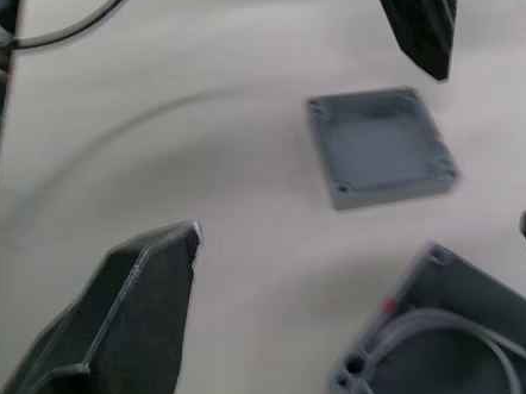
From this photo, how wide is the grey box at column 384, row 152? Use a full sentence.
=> The real width of the grey box at column 384, row 152 is roughly 7.2 centimetres.
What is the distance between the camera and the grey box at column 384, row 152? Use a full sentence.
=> Measured from the camera, the grey box at column 384, row 152 is 27.2 centimetres away.
